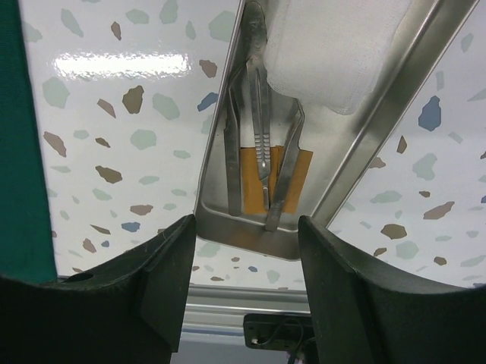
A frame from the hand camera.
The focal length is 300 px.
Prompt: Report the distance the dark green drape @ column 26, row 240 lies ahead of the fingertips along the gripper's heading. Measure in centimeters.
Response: 5.9 centimeters

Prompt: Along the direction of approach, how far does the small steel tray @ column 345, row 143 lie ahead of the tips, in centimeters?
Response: 5.9 centimeters

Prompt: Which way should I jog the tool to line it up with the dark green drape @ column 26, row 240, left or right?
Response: Left

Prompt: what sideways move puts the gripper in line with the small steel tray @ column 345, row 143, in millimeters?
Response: 62 millimeters right

